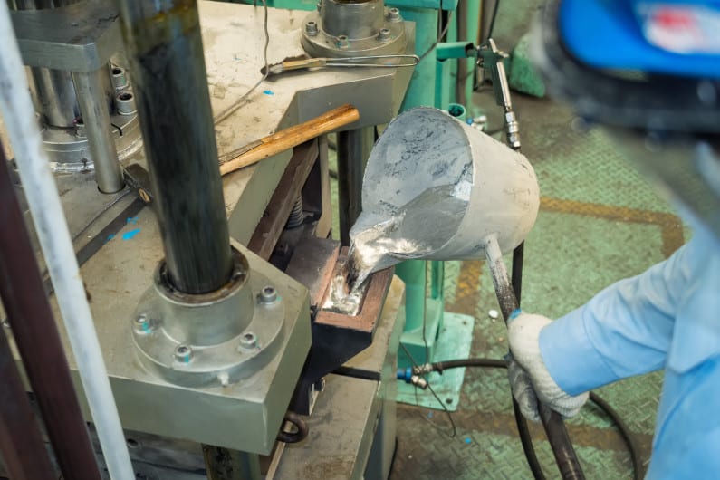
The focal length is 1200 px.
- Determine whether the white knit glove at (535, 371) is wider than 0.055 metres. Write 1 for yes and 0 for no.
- 1
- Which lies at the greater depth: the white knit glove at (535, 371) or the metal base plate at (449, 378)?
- The metal base plate is further.
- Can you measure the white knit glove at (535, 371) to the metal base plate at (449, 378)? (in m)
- My estimate is 1.12 metres.
